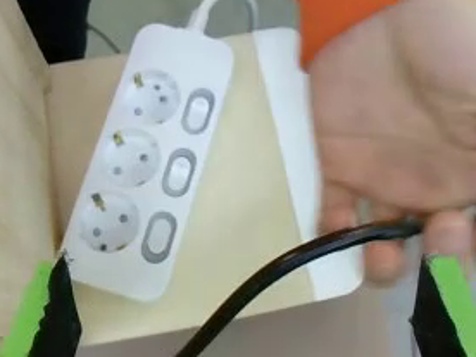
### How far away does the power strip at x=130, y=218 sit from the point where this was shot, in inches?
Approximately 14.7 inches.

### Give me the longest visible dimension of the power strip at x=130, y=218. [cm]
Approximately 17.7 centimetres.

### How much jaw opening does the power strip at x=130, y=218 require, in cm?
Approximately 6.8 centimetres.

